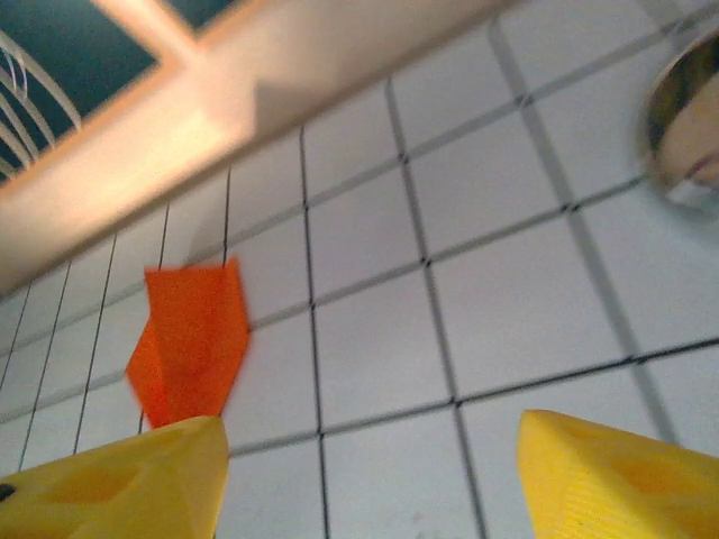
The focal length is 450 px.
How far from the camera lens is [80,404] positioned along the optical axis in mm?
471

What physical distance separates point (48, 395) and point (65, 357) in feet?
0.148

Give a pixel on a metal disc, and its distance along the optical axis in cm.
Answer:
[684, 134], 24.3 cm

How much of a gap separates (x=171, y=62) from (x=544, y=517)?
46.1cm

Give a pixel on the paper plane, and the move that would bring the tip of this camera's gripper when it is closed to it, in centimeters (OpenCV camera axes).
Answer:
(192, 344), offset (-14.7, 2.6, 29.1)

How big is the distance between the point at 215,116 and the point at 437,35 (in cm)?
23.8

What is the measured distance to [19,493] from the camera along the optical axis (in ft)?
0.208

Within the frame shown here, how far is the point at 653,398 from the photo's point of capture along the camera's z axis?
22.0cm

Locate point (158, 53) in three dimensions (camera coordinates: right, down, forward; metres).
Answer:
(-0.183, -0.203, 0.403)

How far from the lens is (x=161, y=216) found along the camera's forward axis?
0.533 m

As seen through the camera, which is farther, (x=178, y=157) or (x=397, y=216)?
(x=178, y=157)

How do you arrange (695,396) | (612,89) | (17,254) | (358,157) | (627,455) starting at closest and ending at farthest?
(627,455), (695,396), (612,89), (358,157), (17,254)

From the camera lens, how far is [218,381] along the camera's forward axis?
37.2 cm

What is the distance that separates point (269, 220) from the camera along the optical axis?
0.426 meters

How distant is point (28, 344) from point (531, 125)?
655mm

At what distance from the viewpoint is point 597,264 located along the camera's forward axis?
0.259 meters

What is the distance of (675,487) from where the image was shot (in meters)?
0.066

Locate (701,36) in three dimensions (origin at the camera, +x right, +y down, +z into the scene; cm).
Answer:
(21.6, -15.0, 27.9)

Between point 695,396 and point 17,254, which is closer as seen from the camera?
point 695,396
